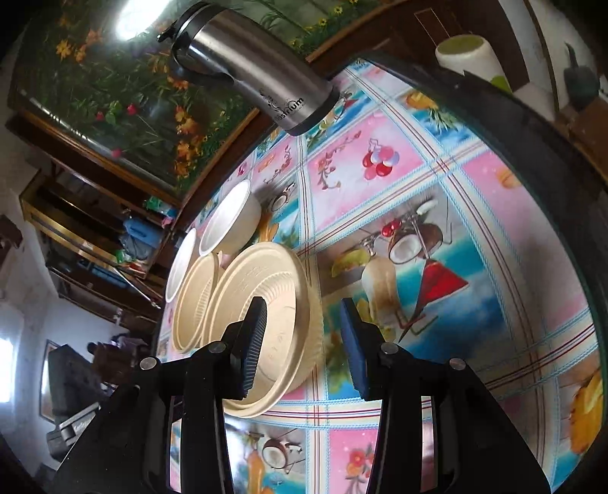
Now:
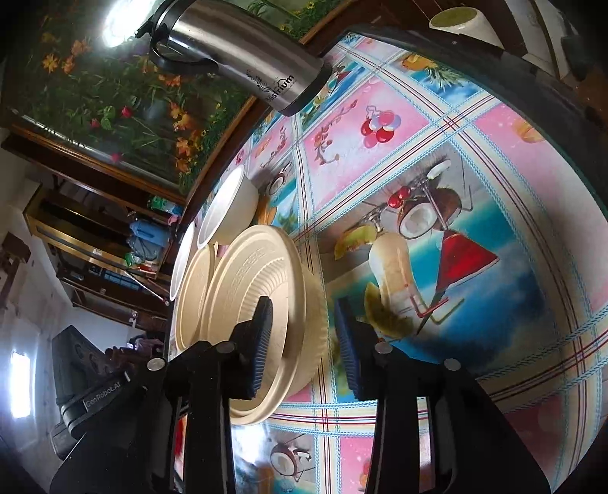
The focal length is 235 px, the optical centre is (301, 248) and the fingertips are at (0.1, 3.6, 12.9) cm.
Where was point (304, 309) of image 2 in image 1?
[307, 317]
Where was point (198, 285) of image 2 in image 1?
[196, 291]
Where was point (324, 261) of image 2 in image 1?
[322, 277]
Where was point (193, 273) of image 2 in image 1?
[192, 278]
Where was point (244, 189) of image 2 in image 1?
[250, 204]
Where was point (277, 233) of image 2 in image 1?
[285, 251]
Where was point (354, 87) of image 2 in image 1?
[359, 118]
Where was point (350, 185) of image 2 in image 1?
[349, 212]
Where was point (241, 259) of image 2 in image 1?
[245, 270]
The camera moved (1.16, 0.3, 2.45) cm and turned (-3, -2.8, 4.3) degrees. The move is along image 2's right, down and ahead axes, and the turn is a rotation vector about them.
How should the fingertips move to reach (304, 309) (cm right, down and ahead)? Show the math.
Same point in image 1: (307, 317)
Lens distortion: small
Corrected for the turn = (307, 317) rotated by (3, 2.8, -4.3) degrees = (323, 303)
Disparity in x = 323 − 304 = 19 px
Pixels from centre = 323 − 301 = 22 px
Depth = (focal length × move right − pixels from centre × move ahead) / disparity = (235 × 1.16 − 22 × 2.45) / 19 = (272.6 − 53.9) / 19 = 218.7 / 19 = 11.5 cm
Right of the camera = (x − centre x) × depth / focal length = (304 − 301) × 11.5 / 235 = 0.1 cm
Down from the camera = (y − centre y) × depth / focal length = (309 − 248) × 11.5 / 235 = 3.0 cm
From the fingertips = (right, down, depth) − fingertips = (0.1, 3.0, 11.5) − (0.1, 3.6, 12.9) = (0.0, -0.6, -1.4) cm
Between the fingers? yes
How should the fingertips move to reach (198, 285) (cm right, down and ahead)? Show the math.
Same point in image 1: (196, 291)
Lens distortion: small
Corrected for the turn = (196, 291) rotated by (3, 2.8, -4.3) degrees = (213, 285)
Disparity in x = 213 − 198 = 15 px
Pixels from centre = 213 − 301 = -88 px
Depth = (focal length × move right − pixels from centre × move ahead) / disparity = (235 × 1.16 − (-88) × 2.45) / 15 = (272.6 − (-215.6)) / 15 = 488.2 / 15 = 32.5 cm
Right of the camera ≈ -15.5 cm
Down from the camera ≈ 5.6 cm
From the fingertips = (right, down, depth) − fingertips = (-15.5, 5.6, 32.5) − (0.1, 3.6, 12.9) = (-15.6, 2.0, 19.6) cm
Between the fingers? no
